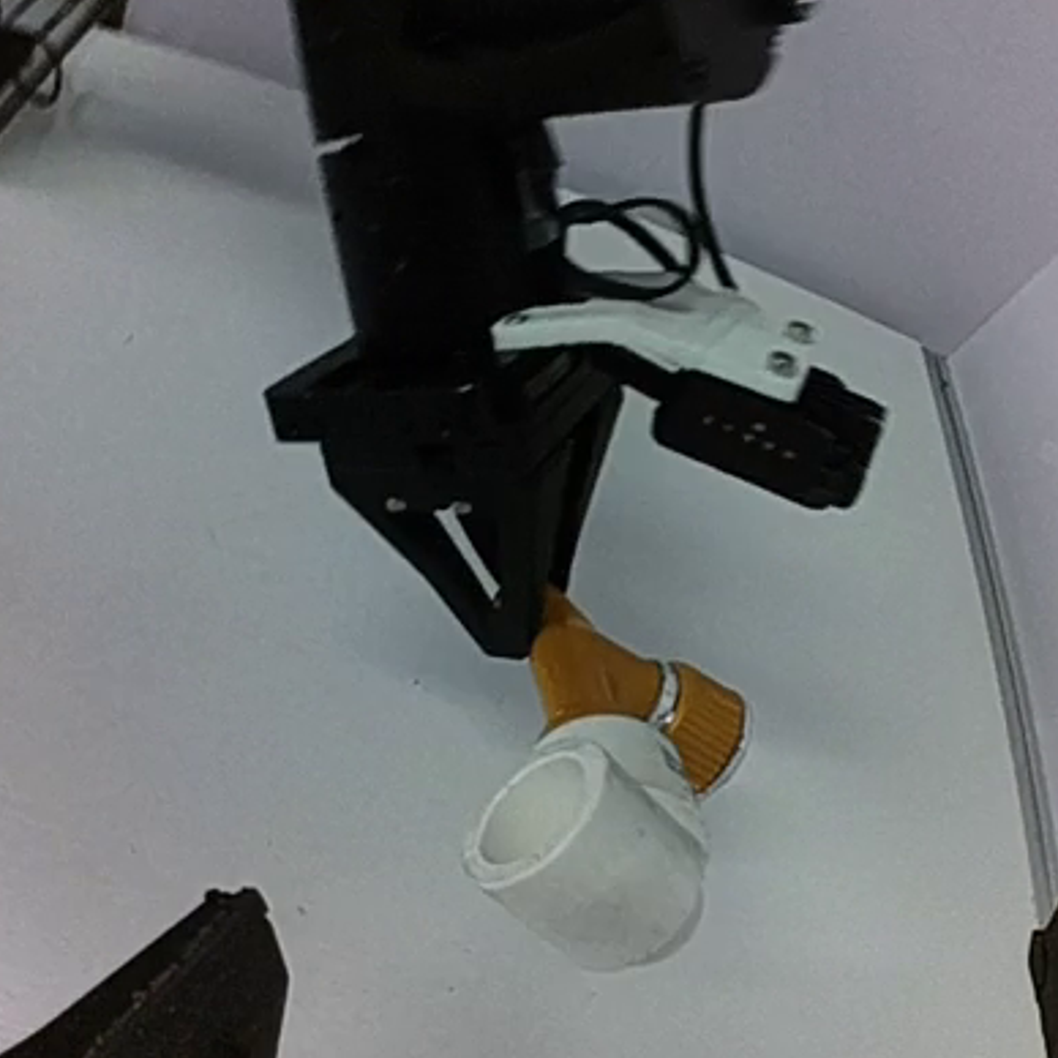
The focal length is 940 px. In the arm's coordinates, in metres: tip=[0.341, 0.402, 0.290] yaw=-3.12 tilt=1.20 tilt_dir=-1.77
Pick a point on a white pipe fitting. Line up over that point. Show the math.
White pipe fitting: at (582, 852)
Where the gripper would land: (286, 1050)
Offset right in the picture ≈ 0.018 m
Offset up in the picture ≈ 0.032 m
Picture right, in the arm's axes = (cos(yaw), sin(yaw)) = (cos(-3.12), sin(-3.12)) = (-1.000, -0.022)
Picture up, in the arm's axes = (-sin(yaw), cos(yaw)) = (0.022, -1.000)
Move = offset right × picture right + offset up × picture up = 0.018 × (-1.000, -0.022) + 0.032 × (0.022, -1.000) = (-0.017, -0.032) m
New position = tip + move = (0.341, 0.402) + (-0.017, -0.032) = (0.324, 0.370) m
Distance to move = √((-0.017)² + (-0.032)²) = 0.036 m
Lined up before moving (within 0.02 m)? 0.036 ≥ 0.02, so no
